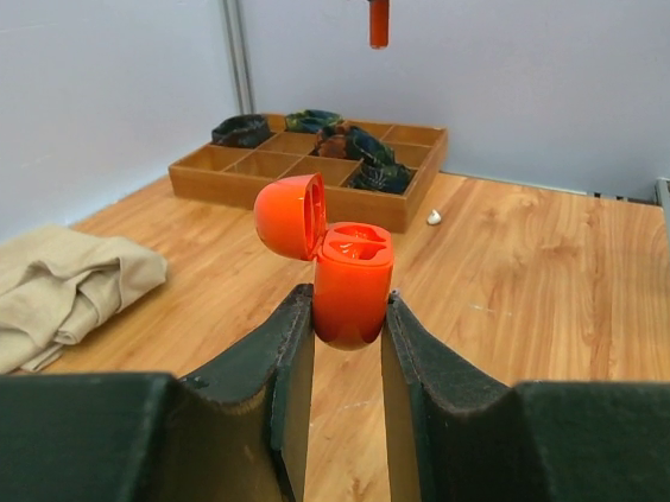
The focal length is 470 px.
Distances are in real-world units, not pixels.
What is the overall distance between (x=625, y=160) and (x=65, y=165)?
0.802m

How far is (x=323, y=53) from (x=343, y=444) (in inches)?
26.62

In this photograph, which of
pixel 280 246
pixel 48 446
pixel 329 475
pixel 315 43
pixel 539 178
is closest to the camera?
pixel 48 446

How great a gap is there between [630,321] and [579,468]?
0.470m

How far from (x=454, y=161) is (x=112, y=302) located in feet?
1.915

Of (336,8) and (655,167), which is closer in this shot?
(655,167)

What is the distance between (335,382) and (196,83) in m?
0.638

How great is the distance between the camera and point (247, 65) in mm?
886

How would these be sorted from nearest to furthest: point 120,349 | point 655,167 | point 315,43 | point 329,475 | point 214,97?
point 329,475
point 120,349
point 655,167
point 315,43
point 214,97

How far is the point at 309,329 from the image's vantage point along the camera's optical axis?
0.390ft

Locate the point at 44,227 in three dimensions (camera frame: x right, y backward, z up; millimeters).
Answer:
(-356, -576, 29)

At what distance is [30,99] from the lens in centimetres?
57.8

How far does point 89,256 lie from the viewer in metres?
0.474

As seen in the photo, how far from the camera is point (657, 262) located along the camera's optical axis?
49.0cm

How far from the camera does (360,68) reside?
2.581 feet

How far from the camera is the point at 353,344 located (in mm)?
121

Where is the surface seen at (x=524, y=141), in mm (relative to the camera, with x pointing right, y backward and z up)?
(302, -724, 174)

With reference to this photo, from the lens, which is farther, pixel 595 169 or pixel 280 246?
pixel 595 169

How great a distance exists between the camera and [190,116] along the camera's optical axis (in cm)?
82.0

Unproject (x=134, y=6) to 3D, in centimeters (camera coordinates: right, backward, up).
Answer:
(-29.3, -67.4, 35.8)

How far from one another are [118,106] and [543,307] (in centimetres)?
63.7

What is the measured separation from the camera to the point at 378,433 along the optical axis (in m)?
0.340
